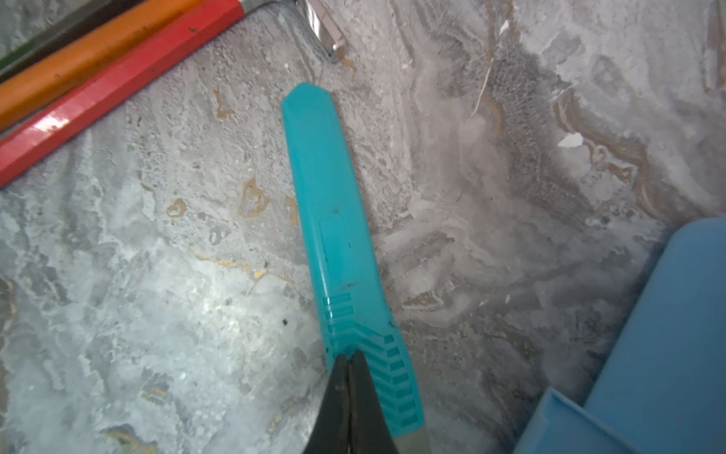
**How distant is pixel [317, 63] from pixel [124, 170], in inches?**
Just about 3.9 inches.

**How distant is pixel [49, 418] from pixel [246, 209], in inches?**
Just about 4.6 inches.

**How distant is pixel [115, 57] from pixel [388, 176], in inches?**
Just about 5.1 inches.

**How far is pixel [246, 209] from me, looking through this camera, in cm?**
Looks like 11.6 centimeters.

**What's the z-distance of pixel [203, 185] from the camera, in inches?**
Close to 4.5 inches.

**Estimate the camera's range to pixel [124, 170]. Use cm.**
Roughly 11.4 centimeters.

